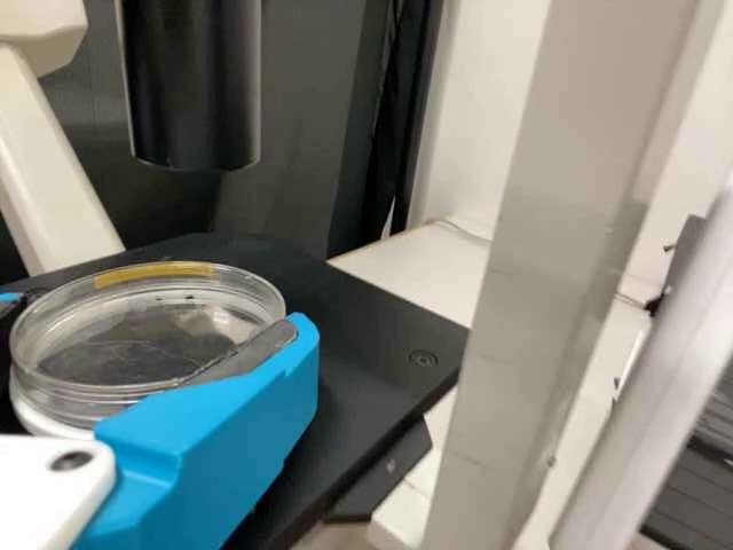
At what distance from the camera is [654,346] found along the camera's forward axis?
0.16 metres

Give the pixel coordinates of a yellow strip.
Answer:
(155, 272)

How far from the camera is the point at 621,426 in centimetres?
16.1

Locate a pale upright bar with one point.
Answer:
[561, 251]
